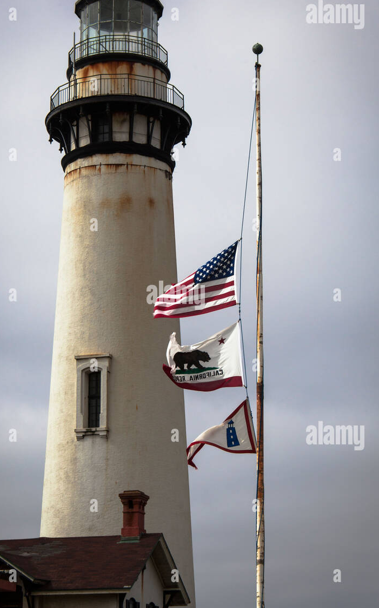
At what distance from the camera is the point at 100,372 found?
121 feet

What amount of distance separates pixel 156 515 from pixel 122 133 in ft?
42.4

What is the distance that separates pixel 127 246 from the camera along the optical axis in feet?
124

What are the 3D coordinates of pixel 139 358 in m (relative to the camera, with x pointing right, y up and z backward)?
(-1.63, -1.78, -36.80)

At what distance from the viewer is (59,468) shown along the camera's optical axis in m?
36.5

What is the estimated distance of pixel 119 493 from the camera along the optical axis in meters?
35.4

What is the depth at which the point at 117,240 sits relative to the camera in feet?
124

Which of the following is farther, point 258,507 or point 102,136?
point 102,136

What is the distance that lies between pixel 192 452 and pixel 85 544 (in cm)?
841

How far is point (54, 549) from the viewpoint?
33.2m

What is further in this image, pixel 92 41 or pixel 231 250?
pixel 92 41

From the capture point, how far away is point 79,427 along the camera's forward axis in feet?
119

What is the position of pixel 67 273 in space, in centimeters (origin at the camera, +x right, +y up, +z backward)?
(-413, 103, -3844)

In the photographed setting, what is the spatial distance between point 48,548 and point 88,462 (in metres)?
3.54

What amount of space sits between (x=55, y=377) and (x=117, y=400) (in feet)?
8.44

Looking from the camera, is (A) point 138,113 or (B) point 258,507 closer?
(B) point 258,507

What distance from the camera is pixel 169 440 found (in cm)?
3668

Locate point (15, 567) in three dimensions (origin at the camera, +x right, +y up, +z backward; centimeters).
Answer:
(-455, -690, -2968)

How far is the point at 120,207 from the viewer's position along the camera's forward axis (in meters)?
38.2

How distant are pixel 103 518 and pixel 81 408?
3.65 metres

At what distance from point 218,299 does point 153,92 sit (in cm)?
1524
